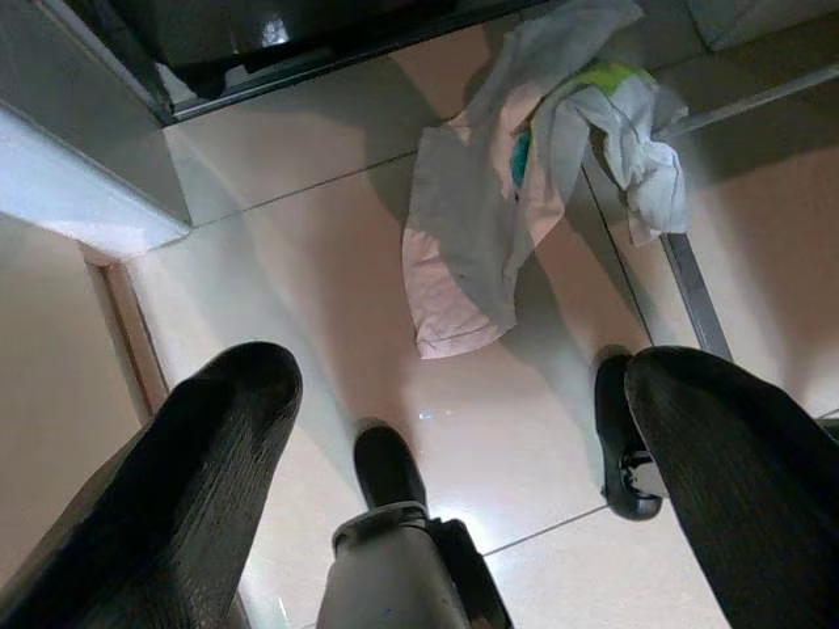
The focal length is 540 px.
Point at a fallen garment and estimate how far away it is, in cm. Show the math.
Location: (487, 197)
Edge pixels: (403, 243), (667, 90)
Apparent size = sqrt((667 - 403)^2 + (243 - 90)^2) = 305 px
Actual size: about 34.9 cm
Distance = focal length * actual size / apparent size = 540 * 34.9 / 305 = 61.8 cm
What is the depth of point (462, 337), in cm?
63.3
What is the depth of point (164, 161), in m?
0.609
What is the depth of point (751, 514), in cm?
6.9
